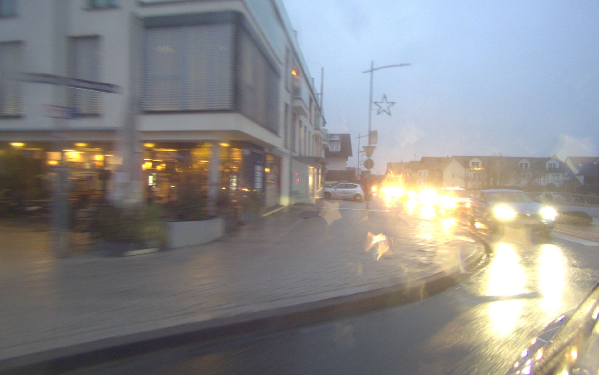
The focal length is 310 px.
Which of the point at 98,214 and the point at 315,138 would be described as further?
the point at 315,138

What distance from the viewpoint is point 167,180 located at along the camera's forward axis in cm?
1115

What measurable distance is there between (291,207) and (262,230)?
764cm

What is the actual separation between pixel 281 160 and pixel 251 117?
25.4 feet

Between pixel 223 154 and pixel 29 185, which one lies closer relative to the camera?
pixel 223 154

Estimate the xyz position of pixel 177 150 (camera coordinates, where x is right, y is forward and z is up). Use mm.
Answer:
(-5095, 13313, 1375)

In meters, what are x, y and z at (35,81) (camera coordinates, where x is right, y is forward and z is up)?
(-4.39, 5.22, 1.67)

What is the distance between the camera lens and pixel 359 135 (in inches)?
1688

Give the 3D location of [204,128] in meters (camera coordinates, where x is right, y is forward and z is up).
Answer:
(-2.57, 8.77, 1.51)

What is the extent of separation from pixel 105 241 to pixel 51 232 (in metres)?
4.70

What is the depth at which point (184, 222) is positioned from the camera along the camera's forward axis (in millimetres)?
6847

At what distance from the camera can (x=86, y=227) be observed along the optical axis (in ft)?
19.3

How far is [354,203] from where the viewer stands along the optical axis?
70.4 feet

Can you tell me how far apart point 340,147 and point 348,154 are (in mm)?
2007

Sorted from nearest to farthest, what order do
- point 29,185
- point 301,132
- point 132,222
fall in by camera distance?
point 132,222 < point 29,185 < point 301,132

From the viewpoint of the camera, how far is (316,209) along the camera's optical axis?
16.6m

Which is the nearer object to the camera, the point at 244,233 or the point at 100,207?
the point at 100,207

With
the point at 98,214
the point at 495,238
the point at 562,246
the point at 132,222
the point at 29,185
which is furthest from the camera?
the point at 29,185

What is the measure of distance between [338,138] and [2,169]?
46728mm

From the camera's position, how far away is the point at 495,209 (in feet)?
36.5

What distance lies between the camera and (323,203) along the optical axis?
20488mm

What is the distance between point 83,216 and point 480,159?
84.4 m

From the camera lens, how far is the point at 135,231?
19.7ft
